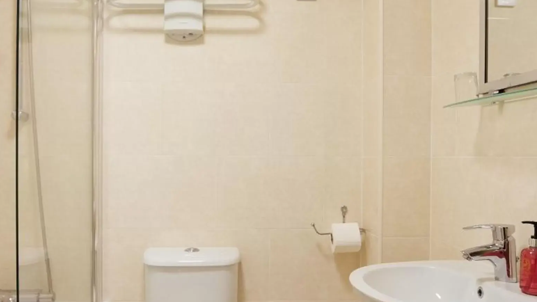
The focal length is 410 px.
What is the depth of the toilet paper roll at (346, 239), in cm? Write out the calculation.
Edges: (330, 237), (361, 237)
Physical size ≈ 12.6 cm
Size in the image = 361 − 330 = 31 px
Depth = focal length × physical size / size in the image = 410 × 12.6 / 31 = 166.6 cm
